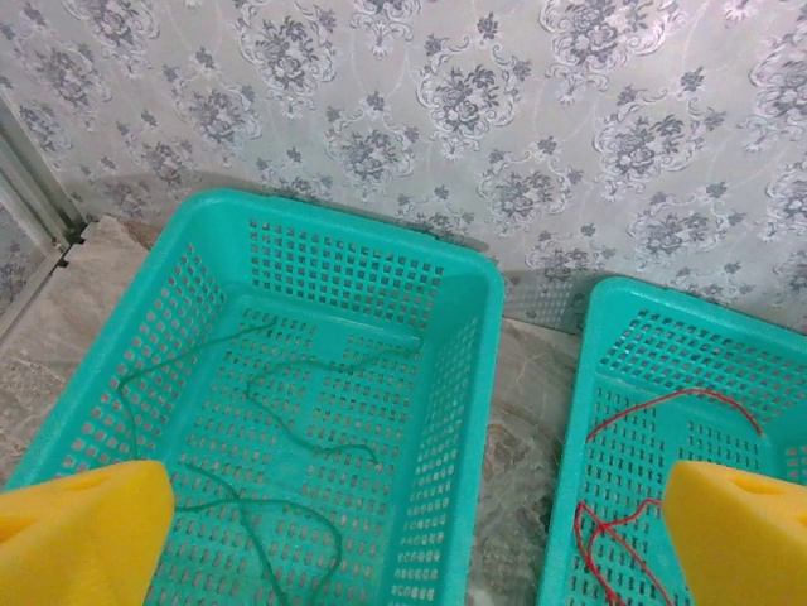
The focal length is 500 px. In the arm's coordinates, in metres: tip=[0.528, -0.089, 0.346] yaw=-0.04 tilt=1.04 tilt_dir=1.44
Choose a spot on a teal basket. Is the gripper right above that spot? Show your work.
Teal basket: pixel (366, 321)
Where the gripper would land: (348, 592)
Error right in the image ≈ 0.000 m
Error up in the image ≈ 0.220 m
Image right, in the arm's axes = (cos(yaw), sin(yaw)) = (cos(-0.04), sin(-0.04)) = (0.999, -0.040)
Image up, in the arm's axes = (-sin(yaw), cos(yaw)) = (0.040, 0.999)
Move = error right × image right + error up × image up = 0.000 × (0.999, -0.040) + 0.220 × (0.040, 0.999) = (0.009, 0.220) m
Goal = tip + move = (0.528, -0.089) + (0.009, 0.220) = (0.537, 0.131) m
Distance to move = √(0.009² + 0.220²) = 0.220 m
Lined up (within 0.02 m)? 0.220 ≥ 0.02, so no
